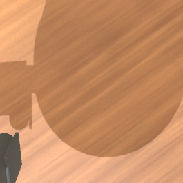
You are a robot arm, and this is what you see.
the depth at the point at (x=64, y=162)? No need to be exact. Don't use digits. nineteen centimetres
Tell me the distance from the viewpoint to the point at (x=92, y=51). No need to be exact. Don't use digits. eighteen centimetres
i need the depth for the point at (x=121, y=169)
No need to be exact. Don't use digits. nineteen centimetres
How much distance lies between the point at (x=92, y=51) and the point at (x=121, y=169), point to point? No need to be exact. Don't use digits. seven centimetres
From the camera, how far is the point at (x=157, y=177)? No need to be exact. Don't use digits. nineteen centimetres
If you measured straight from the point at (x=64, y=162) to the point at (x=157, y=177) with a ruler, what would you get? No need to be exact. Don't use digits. five centimetres
